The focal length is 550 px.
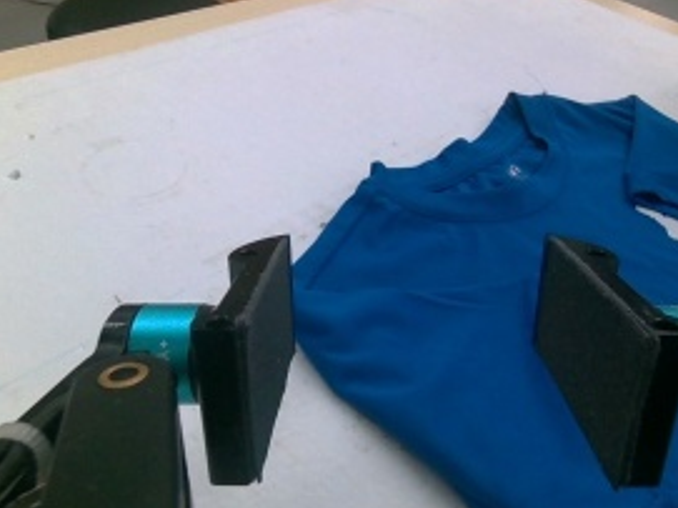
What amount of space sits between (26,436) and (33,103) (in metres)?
0.301

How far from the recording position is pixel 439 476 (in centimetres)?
17.5

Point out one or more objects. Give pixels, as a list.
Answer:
- shirt (534, 254)

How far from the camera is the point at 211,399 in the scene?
79 millimetres

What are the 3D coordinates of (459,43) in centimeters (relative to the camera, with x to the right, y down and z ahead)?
(9.3, -16.3, 42.1)

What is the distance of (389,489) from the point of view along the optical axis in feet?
0.564

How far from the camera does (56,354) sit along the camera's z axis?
0.200 m

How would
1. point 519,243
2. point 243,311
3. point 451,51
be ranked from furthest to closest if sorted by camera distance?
1. point 451,51
2. point 519,243
3. point 243,311

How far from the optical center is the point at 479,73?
387 mm

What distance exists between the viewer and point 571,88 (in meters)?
0.385

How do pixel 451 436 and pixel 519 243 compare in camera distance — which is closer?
pixel 451 436

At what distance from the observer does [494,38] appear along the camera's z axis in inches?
17.13

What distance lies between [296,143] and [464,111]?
11.5 centimetres

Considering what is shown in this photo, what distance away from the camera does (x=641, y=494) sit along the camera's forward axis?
0.170m

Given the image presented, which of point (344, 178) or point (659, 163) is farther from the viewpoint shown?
point (659, 163)

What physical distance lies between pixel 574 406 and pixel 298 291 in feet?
0.470

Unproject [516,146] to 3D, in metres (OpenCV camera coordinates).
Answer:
(0.105, -0.064, 0.318)

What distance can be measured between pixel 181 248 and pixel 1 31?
1912mm
